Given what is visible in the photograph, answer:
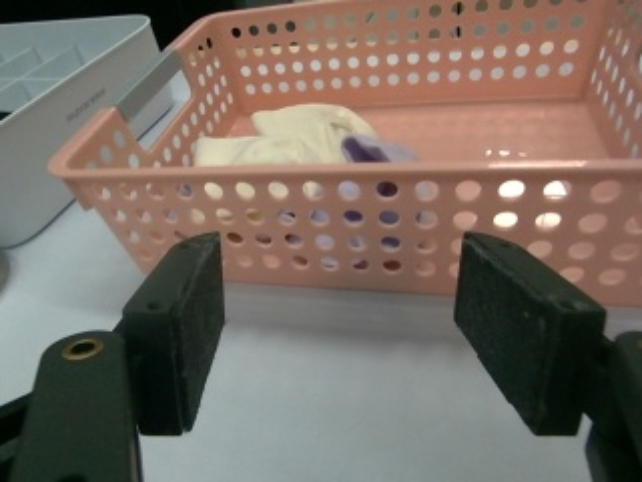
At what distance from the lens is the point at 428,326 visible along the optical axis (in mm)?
204

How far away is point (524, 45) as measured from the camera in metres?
0.311

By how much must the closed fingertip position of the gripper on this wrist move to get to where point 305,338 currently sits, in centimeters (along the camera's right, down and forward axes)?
(-1.2, 4.0, 9.8)

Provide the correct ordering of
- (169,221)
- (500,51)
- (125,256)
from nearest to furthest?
(169,221) → (125,256) → (500,51)

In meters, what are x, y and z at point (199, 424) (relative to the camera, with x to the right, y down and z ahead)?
(-0.053, 0.080, 0.187)

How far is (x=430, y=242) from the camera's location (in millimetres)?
191

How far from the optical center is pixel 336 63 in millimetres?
342

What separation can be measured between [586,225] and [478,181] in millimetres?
47

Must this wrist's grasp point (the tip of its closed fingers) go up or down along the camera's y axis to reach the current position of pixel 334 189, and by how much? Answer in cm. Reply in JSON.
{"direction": "up", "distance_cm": 2.7}

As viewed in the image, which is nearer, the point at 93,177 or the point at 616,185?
the point at 616,185

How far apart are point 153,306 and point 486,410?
0.490 ft

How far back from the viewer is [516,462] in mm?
158

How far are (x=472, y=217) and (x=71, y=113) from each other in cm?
28.9

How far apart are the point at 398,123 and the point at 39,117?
9.94 inches

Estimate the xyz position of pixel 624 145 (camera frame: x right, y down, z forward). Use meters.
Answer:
(0.171, -0.054, 0.249)

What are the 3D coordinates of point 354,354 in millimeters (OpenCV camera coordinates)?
(15, 52, 200)

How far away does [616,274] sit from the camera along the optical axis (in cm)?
18.2

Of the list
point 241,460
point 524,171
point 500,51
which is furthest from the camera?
point 500,51

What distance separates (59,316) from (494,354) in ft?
0.809

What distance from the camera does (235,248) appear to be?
21.5 cm

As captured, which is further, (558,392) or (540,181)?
(540,181)

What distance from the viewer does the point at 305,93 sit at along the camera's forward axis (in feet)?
1.182

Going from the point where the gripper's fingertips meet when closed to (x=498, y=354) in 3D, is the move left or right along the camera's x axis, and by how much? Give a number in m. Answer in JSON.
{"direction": "right", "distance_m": 0.029}

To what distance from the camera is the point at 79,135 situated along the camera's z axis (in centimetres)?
22.5

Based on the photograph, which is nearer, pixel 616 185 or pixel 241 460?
pixel 616 185

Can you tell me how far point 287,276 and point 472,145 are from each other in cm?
16.3

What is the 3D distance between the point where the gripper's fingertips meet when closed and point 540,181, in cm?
8.7
